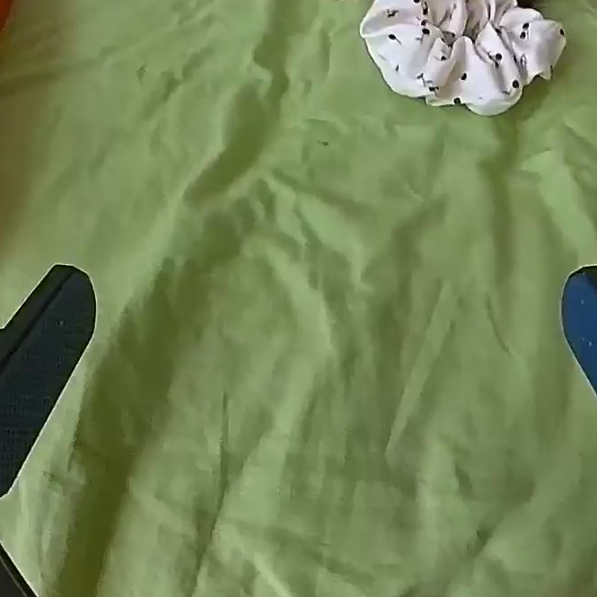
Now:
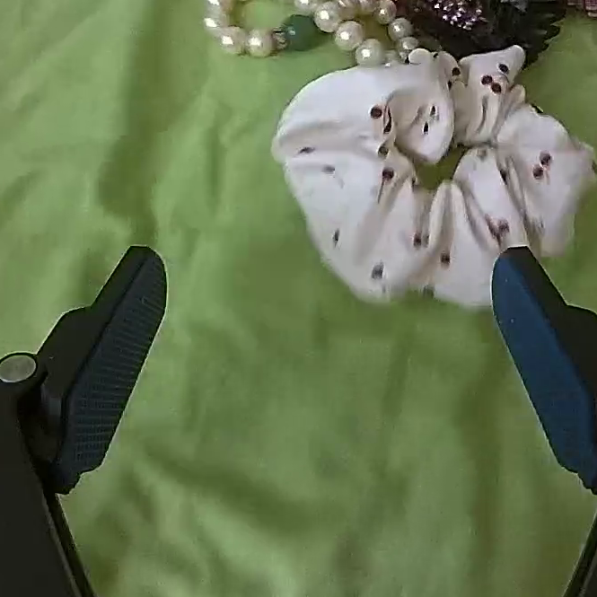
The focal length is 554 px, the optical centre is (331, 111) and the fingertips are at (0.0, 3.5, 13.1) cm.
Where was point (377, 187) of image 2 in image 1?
[419, 37]
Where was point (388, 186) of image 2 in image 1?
[426, 38]
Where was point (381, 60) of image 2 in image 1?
out of view
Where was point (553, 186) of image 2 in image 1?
[530, 38]
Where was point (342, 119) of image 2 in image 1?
[398, 8]
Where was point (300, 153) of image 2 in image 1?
[374, 30]
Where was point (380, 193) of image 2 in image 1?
[421, 41]
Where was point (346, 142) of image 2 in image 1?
[400, 19]
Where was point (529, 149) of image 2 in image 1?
[516, 24]
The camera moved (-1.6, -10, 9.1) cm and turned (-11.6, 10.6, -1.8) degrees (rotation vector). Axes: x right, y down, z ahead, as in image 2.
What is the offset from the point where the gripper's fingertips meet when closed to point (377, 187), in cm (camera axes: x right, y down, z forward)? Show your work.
Same point in image 1: (419, 37)
Lens distortion: small
With the camera's turn undone = (419, 37) rotated by (11.6, -10.6, 1.8) degrees = (321, -79)
Shift in y = -79 − 187 = -266 px
Pixels from centre = -79 − 111 = -190 px
Depth = (focal length × move down − pixels from centre × move ahead) ÷ shift = (554 × (-10) − (-190) × 9.1) ÷ (-266) = (-5540 − (-1729)) ÷ (-266) = -3811 ÷ (-266) = 14.3 cm
Right of the camera = (x − centre x) × depth ÷ focal length = (377 − 331) × 14.3 ÷ 554 = 1.2 cm
Down from the camera = (y − centre y) × depth ÷ focal length = (187 − 111) × 14.3 ÷ 554 = 2.0 cm
Offset = (right, down, depth) − fingertips = (1.2, 2.0, 14.3) − (0.0, 3.5, 13.1) = (1.2, -1.5, 1.2) cm
Would closing now pinch that exact spot? no
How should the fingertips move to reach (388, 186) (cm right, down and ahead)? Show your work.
Same point in image 1: (426, 38)
Lens distortion: small
With the camera's turn undone = (426, 38) rotated by (11.6, -10.6, 1.8) degrees = (328, -78)
Shift in y = -78 − 186 = -264 px
Pixels from centre = -78 − 111 = -189 px
Depth = (focal length × move down − pixels from centre × move ahead) ÷ shift = (554 × (-10) − (-189) × 9.1) ÷ (-264) = (-5540 − (-1719.9)) ÷ (-264) = -3820.1 ÷ (-264) = 14.5 cm
Right of the camera = (x − centre x) × depth ÷ focal length = (388 − 331) × 14.5 ÷ 554 = 1.5 cm
Down from the camera = (y − centre y) × depth ÷ focal length = (186 − 111) × 14.5 ÷ 554 = 2.0 cm
Offset = (right, down, depth) − fingertips = (1.5, 2.0, 14.5) − (0.0, 3.5, 13.1) = (1.5, -1.5, 1.4) cm
Would closing now pinch that exact spot? no
